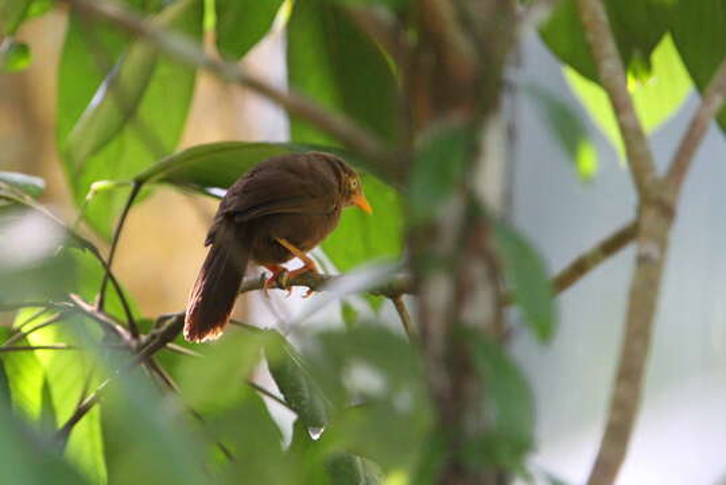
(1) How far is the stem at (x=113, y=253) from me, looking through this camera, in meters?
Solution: 1.2 m.
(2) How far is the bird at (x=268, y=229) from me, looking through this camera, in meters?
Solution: 1.5 m.
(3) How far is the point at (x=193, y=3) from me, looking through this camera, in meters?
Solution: 1.3 m.
